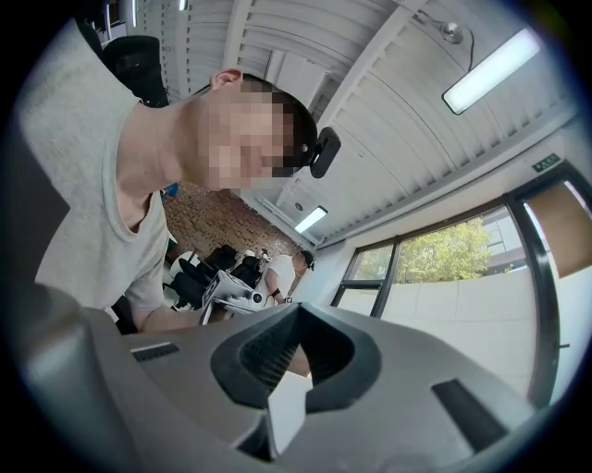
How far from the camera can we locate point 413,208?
1.406 metres

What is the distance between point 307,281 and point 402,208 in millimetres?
2165

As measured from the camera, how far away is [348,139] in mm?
1442

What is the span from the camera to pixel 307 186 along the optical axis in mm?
2387

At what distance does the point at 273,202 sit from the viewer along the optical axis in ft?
10.829

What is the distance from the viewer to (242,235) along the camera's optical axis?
10.205 ft

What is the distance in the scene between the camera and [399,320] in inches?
42.52

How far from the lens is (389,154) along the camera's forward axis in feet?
4.254

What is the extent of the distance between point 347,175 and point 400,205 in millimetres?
828

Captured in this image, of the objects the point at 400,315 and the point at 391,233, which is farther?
the point at 391,233

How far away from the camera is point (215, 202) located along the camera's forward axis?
3055 mm

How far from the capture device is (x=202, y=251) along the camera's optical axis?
269.2 cm

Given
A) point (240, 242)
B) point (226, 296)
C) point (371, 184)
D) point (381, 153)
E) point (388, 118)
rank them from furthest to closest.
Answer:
point (240, 242)
point (371, 184)
point (381, 153)
point (388, 118)
point (226, 296)

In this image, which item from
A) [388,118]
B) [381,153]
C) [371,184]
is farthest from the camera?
[371,184]

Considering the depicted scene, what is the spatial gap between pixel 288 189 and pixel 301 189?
249mm

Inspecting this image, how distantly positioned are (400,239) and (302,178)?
72.07 inches

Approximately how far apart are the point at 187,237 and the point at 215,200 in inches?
43.12

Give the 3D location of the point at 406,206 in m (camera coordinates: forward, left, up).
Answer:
(1.451, -1.351, 0.349)

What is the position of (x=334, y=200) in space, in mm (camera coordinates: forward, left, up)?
(2325, -645, 582)

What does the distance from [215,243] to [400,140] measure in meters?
3.569

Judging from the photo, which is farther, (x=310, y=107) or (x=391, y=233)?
(x=391, y=233)

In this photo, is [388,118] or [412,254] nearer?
[388,118]

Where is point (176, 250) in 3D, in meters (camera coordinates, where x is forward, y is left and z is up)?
(2.456, 2.594, -0.348)
